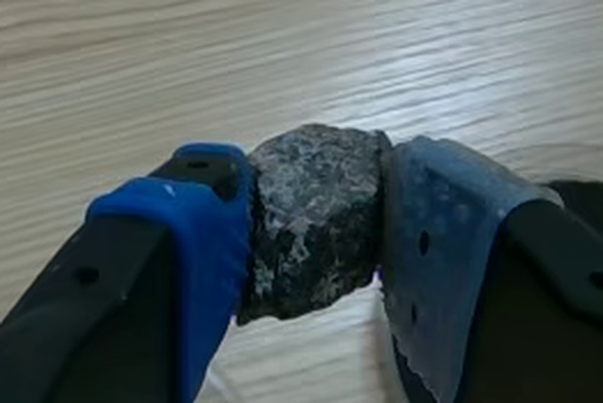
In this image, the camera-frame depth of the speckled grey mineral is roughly 13.0 cm.
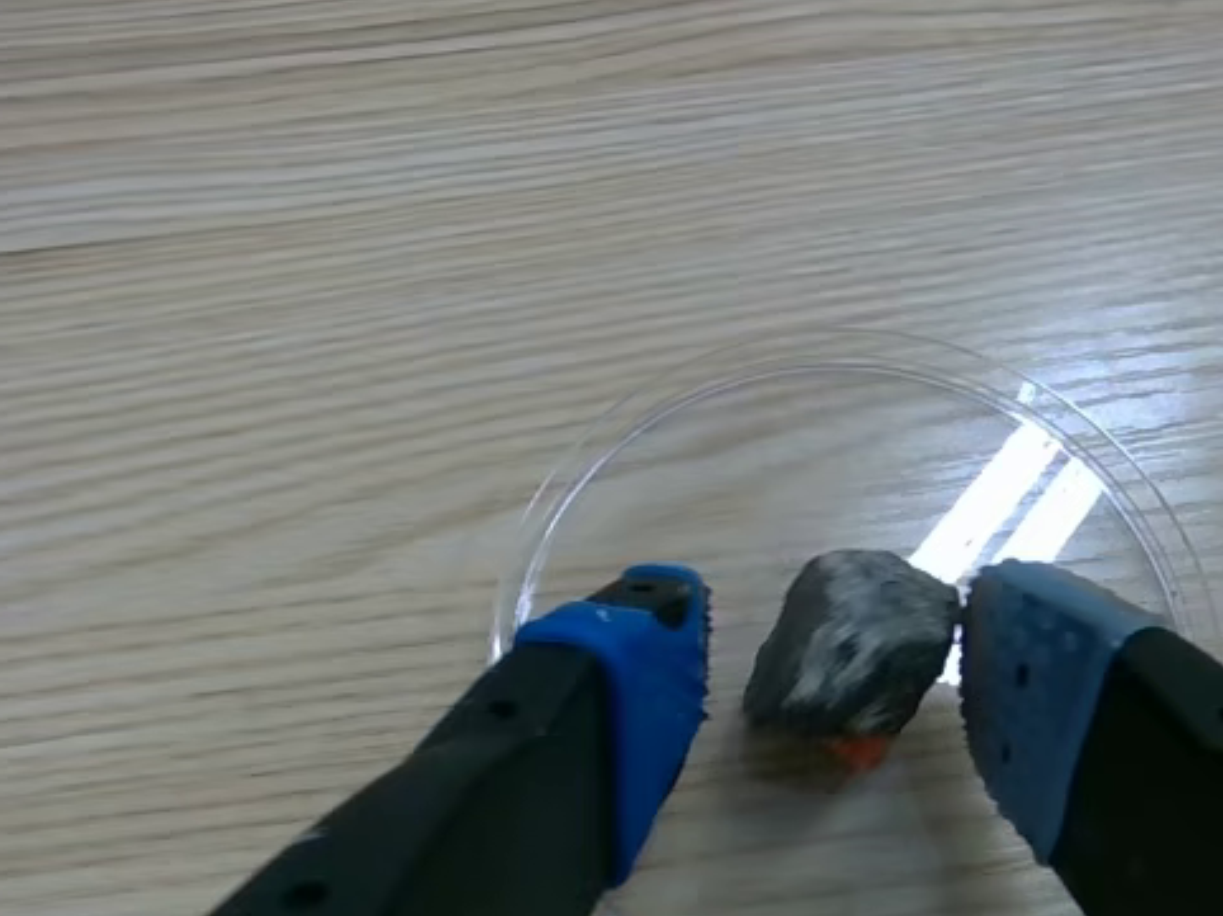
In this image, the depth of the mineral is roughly 12.5 cm.
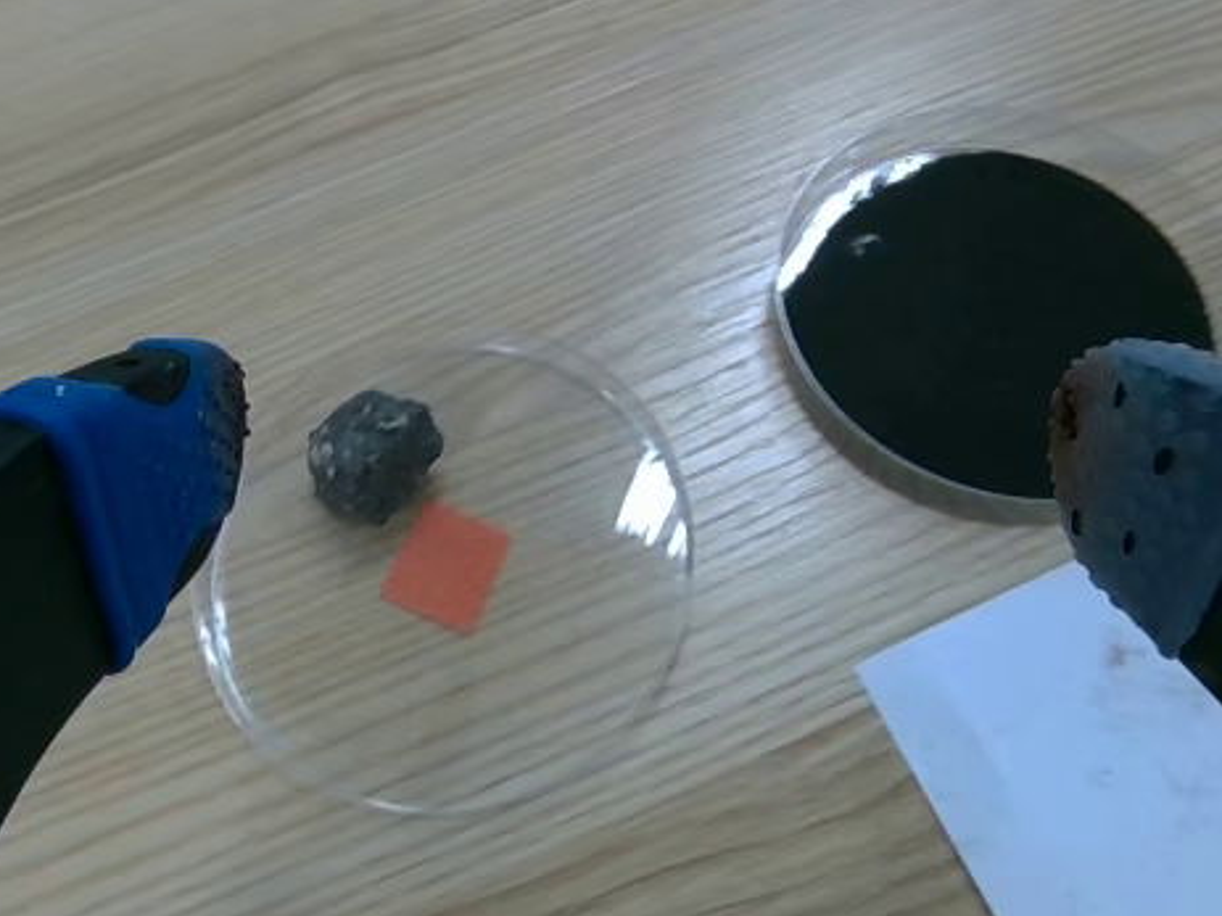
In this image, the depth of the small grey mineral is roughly 18.3 cm.
